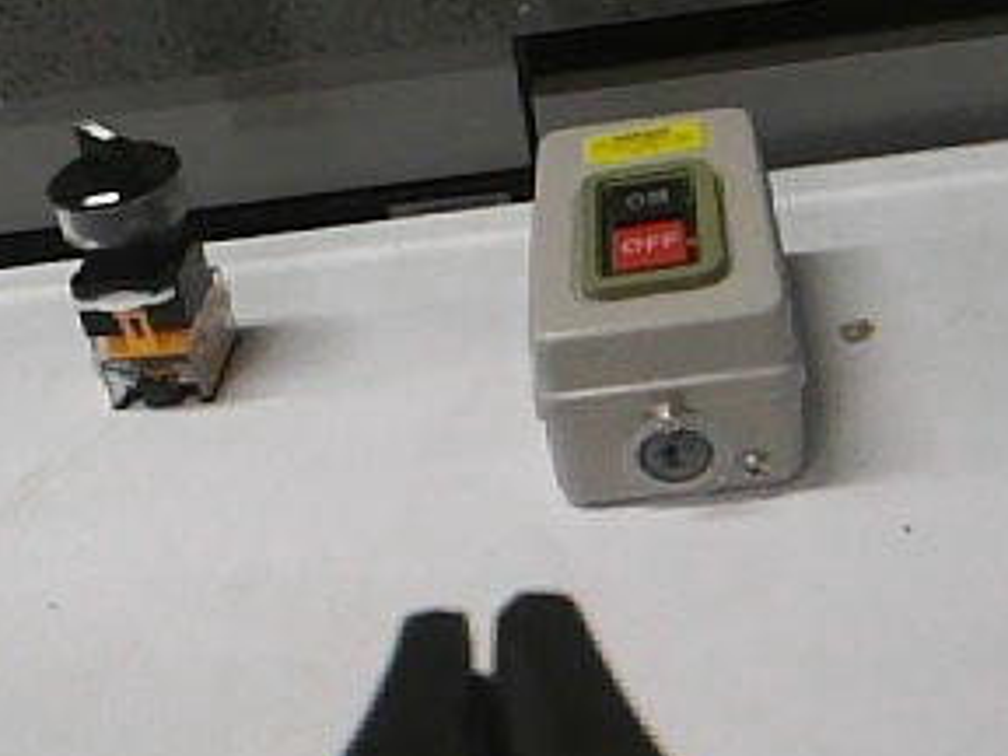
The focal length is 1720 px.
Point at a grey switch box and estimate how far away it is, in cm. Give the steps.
Position in the image: (666, 348)
Endpoints: (529, 327), (789, 291)
Apparent size = √((789 - 529)² + (327 - 291)²) = 262 px
Real size ≈ 5.6 cm
Depth = focal length × real size / apparent size = 1720 × 5.6 / 262 = 36.8 cm
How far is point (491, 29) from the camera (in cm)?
49.1
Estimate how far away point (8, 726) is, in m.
0.368
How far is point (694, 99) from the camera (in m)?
0.513
